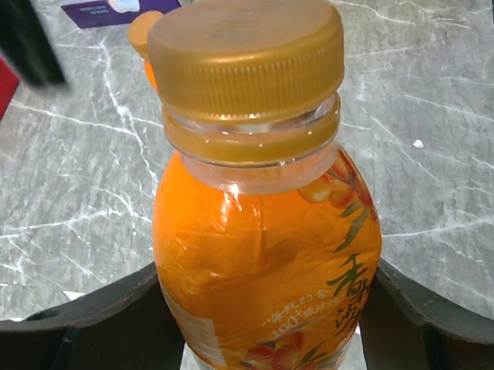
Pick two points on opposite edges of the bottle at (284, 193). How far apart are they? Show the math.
Real size ≈ 5.4 cm
Edges: (154, 217), (361, 179)
Size in the image = √((361 − 154)² + (217 − 179)²) = 210 px
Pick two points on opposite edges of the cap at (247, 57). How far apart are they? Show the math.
Real size ≈ 3.6 cm
Edges: (152, 66), (343, 50)
Size in the image = √((343 − 152)² + (66 − 50)²) = 192 px
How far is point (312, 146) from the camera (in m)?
0.073
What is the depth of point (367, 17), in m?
0.408
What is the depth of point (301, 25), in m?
0.066
